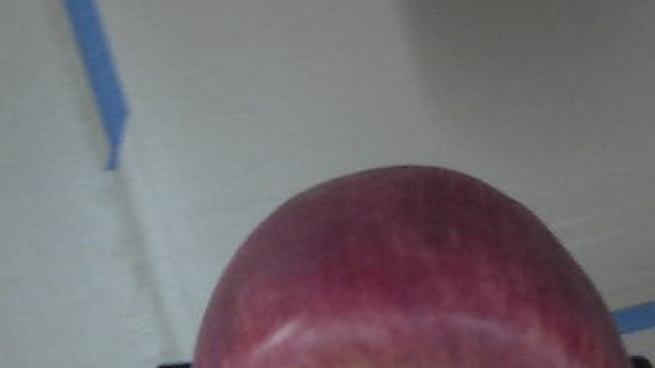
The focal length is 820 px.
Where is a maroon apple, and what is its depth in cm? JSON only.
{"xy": [409, 354], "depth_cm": 11.5}
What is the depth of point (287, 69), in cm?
27.3
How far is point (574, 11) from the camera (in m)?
0.27
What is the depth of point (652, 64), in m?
0.27
